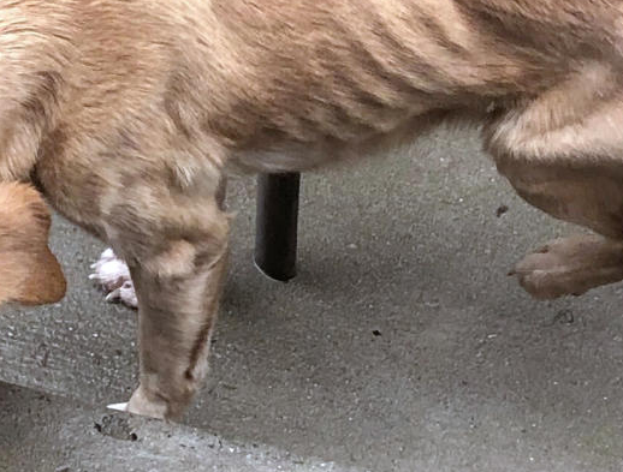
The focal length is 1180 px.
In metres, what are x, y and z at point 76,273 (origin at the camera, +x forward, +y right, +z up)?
(3.10, -0.62, -0.10)

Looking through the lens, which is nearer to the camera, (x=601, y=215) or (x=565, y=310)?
(x=601, y=215)

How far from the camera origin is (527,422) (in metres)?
2.94

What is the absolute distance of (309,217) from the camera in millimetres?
3307

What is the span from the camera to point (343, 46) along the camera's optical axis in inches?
89.0

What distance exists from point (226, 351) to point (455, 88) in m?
1.03

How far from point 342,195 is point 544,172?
1005 millimetres

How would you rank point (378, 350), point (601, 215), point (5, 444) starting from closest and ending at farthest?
point (5, 444), point (601, 215), point (378, 350)

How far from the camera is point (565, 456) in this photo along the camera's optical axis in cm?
287

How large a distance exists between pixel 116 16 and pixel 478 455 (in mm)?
1391

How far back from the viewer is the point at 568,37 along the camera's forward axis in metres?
2.22

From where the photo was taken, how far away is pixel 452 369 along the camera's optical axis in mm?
3038

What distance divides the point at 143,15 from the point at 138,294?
64 centimetres

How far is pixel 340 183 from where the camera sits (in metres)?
3.39

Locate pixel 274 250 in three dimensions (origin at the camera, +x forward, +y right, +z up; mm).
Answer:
(3066, -96, -37)

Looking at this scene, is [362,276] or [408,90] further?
[362,276]

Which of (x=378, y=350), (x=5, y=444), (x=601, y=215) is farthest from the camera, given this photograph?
(x=378, y=350)

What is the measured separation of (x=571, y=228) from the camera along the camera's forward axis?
11.0 feet

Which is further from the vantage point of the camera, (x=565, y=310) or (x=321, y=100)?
(x=565, y=310)

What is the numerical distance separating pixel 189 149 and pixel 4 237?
0.48 meters

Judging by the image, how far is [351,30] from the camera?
224 centimetres

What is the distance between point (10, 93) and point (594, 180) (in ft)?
3.93

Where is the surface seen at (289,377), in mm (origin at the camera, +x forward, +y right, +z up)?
(2982, -56, -356)
